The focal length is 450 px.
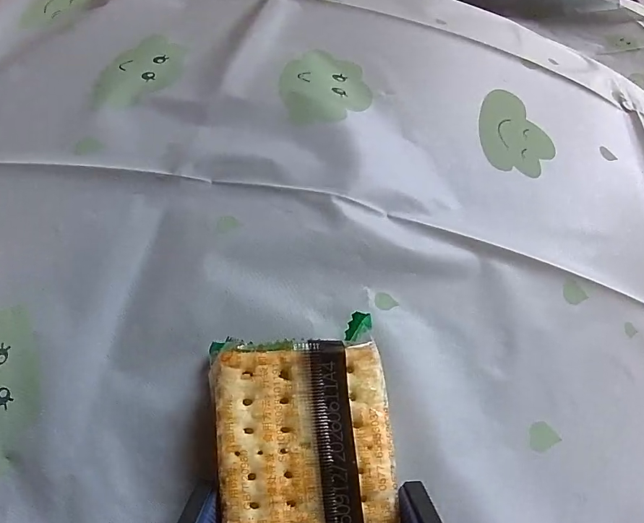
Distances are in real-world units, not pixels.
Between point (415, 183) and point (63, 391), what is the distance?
0.15 metres

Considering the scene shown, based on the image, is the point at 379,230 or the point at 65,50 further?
the point at 65,50

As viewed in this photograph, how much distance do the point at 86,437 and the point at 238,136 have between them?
0.414 feet

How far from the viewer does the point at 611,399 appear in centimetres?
14.0

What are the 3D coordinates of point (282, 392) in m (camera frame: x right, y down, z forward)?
(-0.010, 0.033, 0.110)

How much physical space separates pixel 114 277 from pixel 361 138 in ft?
0.37

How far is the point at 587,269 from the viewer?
0.557ft

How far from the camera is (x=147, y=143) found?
0.17m

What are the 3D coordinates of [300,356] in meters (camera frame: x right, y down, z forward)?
(-0.006, 0.025, 0.115)

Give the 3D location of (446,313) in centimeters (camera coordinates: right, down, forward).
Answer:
(4.3, 1.7, 14.8)

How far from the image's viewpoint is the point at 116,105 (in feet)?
0.60

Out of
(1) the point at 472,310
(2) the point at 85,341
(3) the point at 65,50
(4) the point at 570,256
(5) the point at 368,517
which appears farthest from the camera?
(3) the point at 65,50

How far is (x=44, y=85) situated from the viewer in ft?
0.62

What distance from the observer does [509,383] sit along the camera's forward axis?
5.43 inches

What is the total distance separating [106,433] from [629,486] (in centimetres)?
18.5

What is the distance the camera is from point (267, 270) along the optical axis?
146 mm

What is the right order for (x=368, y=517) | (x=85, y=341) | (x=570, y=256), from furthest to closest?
(x=570, y=256) → (x=85, y=341) → (x=368, y=517)

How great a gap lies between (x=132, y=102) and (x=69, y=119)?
0.100 ft

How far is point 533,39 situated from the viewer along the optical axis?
272 millimetres

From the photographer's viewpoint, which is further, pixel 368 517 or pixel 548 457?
pixel 548 457

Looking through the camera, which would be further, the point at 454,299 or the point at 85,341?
the point at 454,299

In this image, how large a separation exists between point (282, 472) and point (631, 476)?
13.4cm

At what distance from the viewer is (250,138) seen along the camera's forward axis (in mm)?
176
